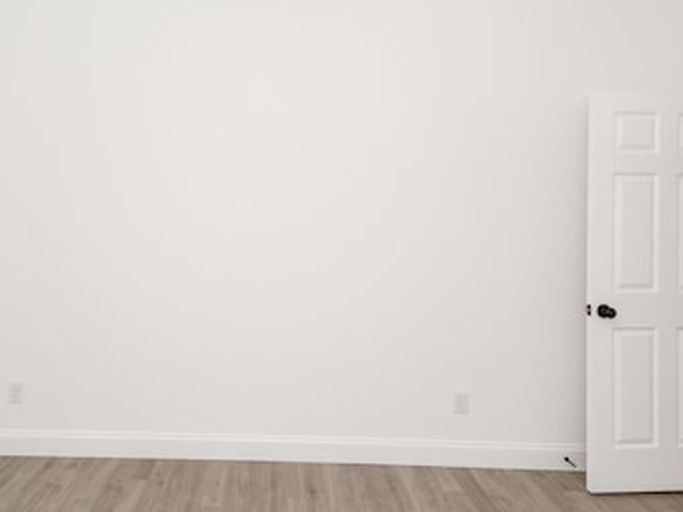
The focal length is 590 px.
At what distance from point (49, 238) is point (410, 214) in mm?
2066

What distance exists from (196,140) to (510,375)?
7.30 ft

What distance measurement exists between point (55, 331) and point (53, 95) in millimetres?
1351

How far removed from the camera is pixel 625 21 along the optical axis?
11.4 feet

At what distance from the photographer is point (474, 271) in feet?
11.4

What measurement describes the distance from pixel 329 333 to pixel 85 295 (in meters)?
1.41

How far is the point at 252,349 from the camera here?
3.40 m

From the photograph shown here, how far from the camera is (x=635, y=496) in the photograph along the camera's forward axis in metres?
3.31

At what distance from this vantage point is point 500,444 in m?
3.55

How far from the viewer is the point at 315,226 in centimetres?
339

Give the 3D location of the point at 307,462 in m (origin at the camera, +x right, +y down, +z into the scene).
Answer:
(-0.21, 1.15, 3.42)

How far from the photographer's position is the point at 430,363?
3496mm

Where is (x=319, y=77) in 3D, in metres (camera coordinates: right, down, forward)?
(-0.14, -1.02, 3.34)

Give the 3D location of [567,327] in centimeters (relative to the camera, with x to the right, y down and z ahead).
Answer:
(124, 39, 356)

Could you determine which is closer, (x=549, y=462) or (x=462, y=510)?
(x=462, y=510)

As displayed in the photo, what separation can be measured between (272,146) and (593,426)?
225 cm

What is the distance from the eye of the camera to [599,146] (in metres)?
3.24

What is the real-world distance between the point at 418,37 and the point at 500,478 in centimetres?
246

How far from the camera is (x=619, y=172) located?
10.7 feet

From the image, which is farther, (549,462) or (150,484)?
(549,462)
